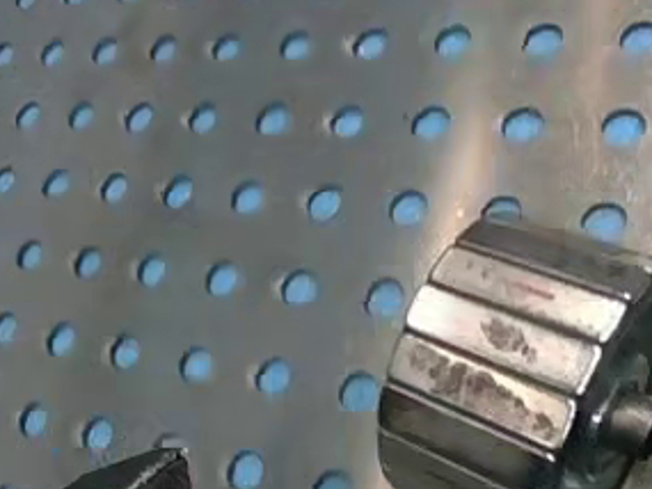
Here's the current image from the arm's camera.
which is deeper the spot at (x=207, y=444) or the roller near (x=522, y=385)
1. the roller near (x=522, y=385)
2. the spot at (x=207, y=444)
2
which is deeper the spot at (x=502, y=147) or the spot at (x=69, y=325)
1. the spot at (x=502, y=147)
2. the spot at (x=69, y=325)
2
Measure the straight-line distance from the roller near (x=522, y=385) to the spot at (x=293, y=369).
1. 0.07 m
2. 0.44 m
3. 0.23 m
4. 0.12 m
1
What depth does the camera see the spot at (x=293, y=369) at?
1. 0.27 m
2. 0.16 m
2
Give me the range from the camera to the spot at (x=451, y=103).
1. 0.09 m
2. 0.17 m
2
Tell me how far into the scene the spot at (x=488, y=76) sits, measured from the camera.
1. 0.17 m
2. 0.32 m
1
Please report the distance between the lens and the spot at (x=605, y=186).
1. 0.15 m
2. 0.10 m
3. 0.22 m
1
